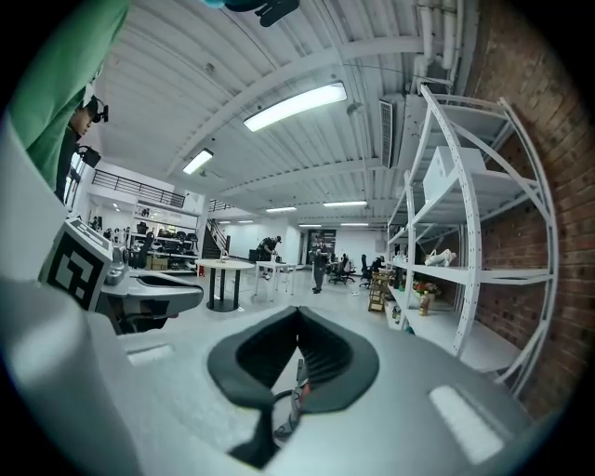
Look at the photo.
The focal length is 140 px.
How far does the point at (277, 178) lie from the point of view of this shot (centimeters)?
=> The point at (277, 178) lies at roughly 328.4 centimeters from the camera.
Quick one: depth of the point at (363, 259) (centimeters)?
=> The camera sees the point at (363, 259) at a depth of 496.1 centimeters.
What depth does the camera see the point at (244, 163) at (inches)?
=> From where the picture was taken, the point at (244, 163) is about 110.8 inches away.
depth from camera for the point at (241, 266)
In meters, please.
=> The point at (241, 266) sits 2.114 meters from the camera.
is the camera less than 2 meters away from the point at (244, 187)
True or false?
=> False.
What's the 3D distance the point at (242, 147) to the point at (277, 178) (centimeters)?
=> The distance separating the point at (242, 147) and the point at (277, 178) is roughly 117.0 centimeters.
